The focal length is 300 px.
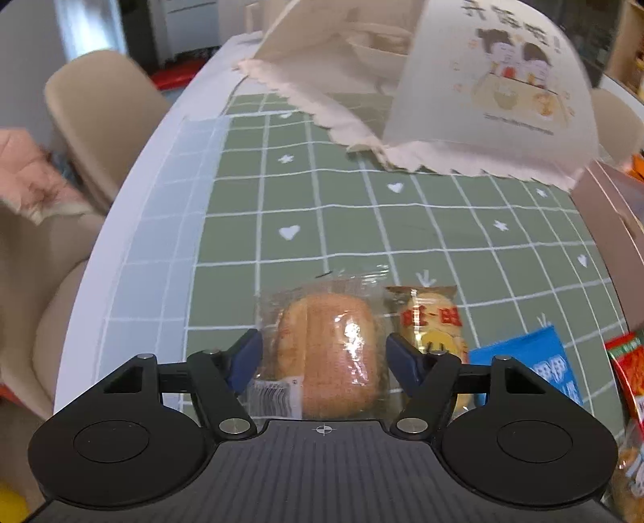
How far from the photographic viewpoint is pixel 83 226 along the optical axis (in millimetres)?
542

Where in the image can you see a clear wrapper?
[326, 318]

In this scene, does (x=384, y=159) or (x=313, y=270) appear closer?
(x=313, y=270)

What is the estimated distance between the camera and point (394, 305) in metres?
0.182

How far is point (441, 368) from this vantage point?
0.273 feet

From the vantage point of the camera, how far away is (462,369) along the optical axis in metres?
0.082

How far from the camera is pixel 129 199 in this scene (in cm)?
25.6

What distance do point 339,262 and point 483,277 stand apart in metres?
0.116

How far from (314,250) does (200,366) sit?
0.149m

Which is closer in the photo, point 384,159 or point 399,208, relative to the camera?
point 399,208

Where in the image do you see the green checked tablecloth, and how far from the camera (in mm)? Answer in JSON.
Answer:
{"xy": [342, 225], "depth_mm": 238}

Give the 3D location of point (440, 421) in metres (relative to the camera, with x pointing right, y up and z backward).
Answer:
(0.029, -0.038, -0.063)

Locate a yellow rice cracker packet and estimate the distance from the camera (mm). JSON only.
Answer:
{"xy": [433, 322], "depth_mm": 168}

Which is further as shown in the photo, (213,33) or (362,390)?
(213,33)

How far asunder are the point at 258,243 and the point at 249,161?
4.34 inches

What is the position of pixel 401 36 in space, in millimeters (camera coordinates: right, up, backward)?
(162, 465, -462)

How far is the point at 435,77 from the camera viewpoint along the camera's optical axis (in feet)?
0.867

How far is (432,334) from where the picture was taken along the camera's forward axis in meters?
0.164

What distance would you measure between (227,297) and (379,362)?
111mm

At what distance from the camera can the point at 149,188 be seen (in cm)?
26.5
